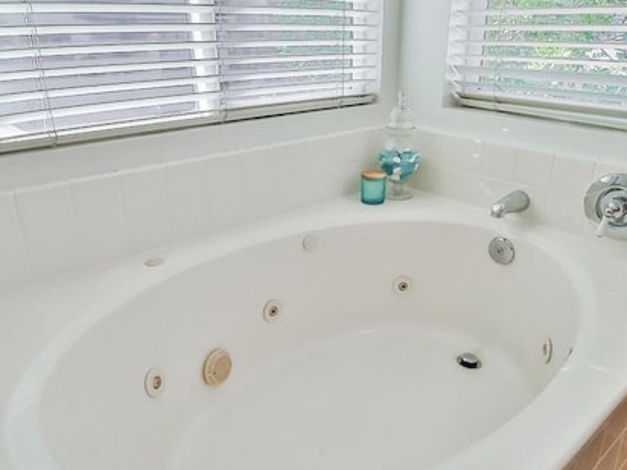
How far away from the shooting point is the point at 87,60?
3.84ft

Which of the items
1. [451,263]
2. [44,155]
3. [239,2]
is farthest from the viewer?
[451,263]

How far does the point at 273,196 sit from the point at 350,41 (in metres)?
0.58

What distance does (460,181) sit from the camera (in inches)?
66.6

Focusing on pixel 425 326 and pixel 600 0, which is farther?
pixel 425 326

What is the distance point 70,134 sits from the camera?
1.18 m

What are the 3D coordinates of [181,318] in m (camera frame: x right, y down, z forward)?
(-0.32, 0.21, 1.27)

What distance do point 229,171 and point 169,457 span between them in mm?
736

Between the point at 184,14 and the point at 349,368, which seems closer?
the point at 184,14

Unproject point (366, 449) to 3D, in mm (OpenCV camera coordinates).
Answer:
(129, 520, 1236)

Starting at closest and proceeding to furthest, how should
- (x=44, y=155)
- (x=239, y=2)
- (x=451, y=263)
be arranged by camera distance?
(x=44, y=155) → (x=239, y=2) → (x=451, y=263)

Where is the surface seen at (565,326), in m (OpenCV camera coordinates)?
(0.63, 0.23, 1.25)

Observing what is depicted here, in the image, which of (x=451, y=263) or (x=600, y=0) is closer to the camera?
(x=600, y=0)

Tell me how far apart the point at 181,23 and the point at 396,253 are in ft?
2.99

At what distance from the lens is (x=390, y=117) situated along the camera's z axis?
1.81m

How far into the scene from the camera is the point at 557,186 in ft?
4.73

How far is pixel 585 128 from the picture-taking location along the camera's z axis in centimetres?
139

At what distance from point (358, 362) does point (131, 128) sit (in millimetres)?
917

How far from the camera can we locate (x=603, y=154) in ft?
4.47

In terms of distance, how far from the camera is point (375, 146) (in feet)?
5.90

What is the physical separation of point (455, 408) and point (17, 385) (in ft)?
3.39

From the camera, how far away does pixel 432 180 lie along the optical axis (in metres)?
1.78

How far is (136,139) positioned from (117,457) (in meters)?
0.71
